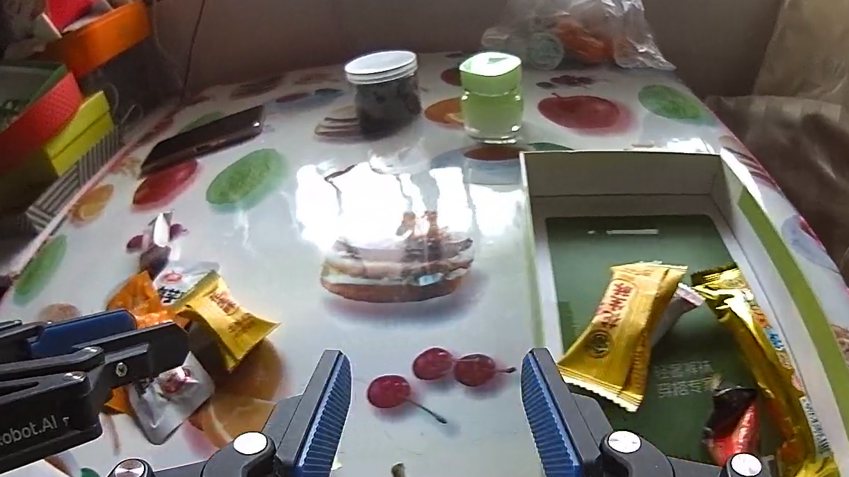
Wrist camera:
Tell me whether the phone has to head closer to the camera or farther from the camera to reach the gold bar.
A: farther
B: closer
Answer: B
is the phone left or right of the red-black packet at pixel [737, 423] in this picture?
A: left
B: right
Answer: A
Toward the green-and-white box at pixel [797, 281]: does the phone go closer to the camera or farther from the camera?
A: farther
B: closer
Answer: B
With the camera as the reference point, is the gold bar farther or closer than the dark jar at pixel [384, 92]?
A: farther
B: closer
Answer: B
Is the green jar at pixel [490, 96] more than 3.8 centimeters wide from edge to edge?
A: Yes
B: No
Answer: A
